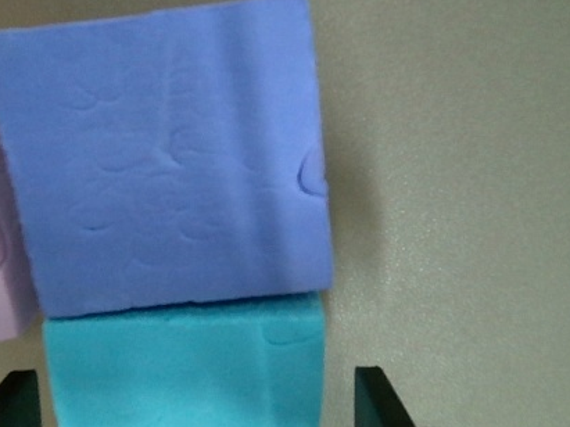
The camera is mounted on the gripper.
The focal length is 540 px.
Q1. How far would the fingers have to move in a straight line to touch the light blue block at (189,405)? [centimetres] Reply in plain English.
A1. From the fingertips, the distance to the light blue block at (189,405) comes to 5.6 centimetres.

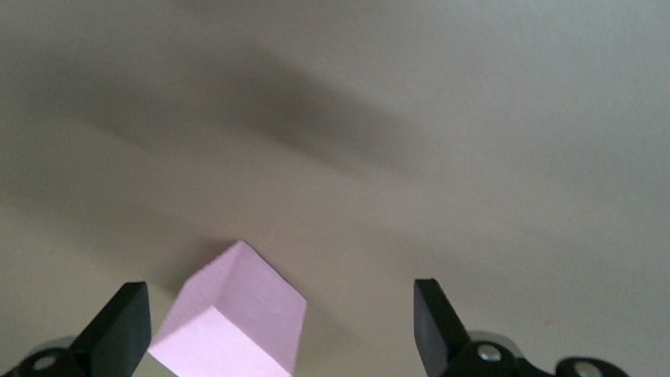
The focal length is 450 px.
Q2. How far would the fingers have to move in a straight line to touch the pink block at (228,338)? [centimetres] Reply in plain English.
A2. From the fingertips, the distance to the pink block at (228,338) comes to 10.9 centimetres.

